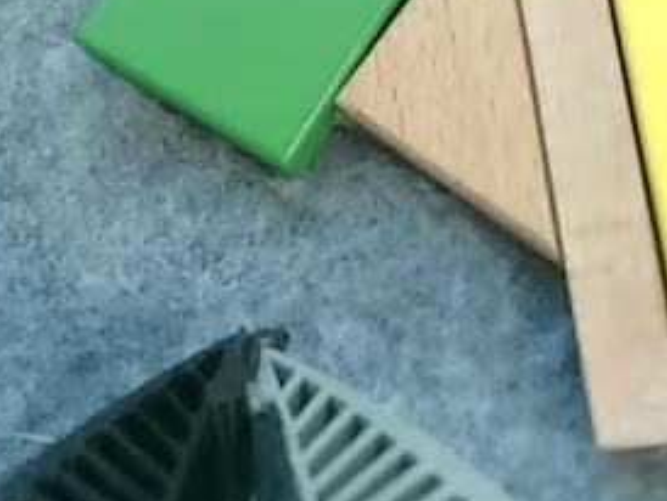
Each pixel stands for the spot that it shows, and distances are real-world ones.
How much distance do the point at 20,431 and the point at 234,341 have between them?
37 mm

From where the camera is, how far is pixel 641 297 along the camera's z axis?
0.411ft

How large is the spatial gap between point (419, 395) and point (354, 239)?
0.022 meters

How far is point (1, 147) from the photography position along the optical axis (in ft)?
0.512

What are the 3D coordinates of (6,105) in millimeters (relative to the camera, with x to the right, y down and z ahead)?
(-48, -21, 157)

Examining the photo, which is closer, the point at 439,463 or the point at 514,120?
the point at 439,463

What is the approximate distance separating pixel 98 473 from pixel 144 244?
0.162 feet

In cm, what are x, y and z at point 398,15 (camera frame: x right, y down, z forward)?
(0.8, -2.9, 13.6)

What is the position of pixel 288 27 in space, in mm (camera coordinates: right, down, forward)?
(-6, -28, 137)

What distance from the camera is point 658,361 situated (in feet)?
0.407

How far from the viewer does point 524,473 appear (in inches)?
5.30

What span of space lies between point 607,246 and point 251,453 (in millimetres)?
46

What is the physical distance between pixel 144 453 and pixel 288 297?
40 millimetres

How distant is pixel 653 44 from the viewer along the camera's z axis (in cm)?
12.7

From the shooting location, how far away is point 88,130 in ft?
0.503

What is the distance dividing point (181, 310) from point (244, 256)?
0.44 inches

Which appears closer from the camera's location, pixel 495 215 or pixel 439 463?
pixel 439 463

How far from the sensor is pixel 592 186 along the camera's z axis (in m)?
0.128

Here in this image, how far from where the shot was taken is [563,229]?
128 millimetres

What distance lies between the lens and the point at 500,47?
13.3 cm
